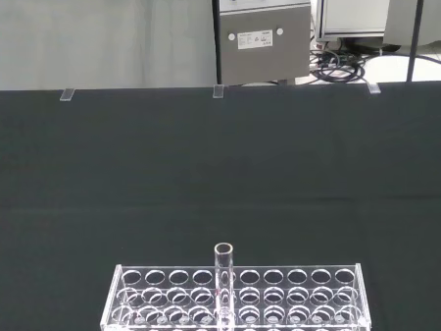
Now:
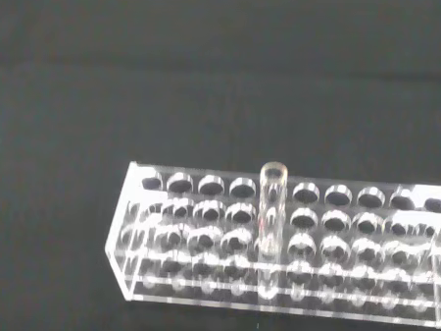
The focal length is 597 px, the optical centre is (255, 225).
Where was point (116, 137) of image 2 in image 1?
[99, 256]
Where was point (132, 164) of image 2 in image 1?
[118, 266]
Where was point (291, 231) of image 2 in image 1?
[241, 304]
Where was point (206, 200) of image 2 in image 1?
[175, 287]
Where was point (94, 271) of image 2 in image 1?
out of view
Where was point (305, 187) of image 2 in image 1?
[248, 271]
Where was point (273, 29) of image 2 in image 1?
[219, 174]
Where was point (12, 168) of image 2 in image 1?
[15, 284]
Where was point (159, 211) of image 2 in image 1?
[139, 297]
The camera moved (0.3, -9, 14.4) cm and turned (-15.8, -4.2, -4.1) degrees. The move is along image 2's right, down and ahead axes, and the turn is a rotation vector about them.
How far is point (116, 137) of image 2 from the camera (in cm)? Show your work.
Match in image 1: (99, 256)
Lens distortion: small
With the camera's turn undone = (99, 256) rotated by (15.8, 4.2, 4.1) degrees = (146, 80)
Shift in y = 80 - 137 = -57 px
Pixels from centre = 80 - 225 = -145 px
Depth = (focal length * move down - pixels from centre * move ahead) / shift = (597 * (-9) - (-145) * 14.4) / (-57) = (-5373 - (-2088)) / (-57) = -3285 / (-57) = 57.6 cm
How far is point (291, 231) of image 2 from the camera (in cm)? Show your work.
Match in image 1: (241, 304)
Lens distortion: small
With the camera's turn undone = (241, 304) rotated by (15.8, 4.2, 4.1) degrees = (285, 139)
Shift in y = 139 - 231 = -92 px
Pixels from centre = 139 - 225 = -86 px
Depth = (focal length * move down - pixels from centre * move ahead) / shift = (597 * (-9) - (-86) * 14.4) / (-92) = (-5373 - (-1238.4)) / (-92) = -4134.6 / (-92) = 44.9 cm
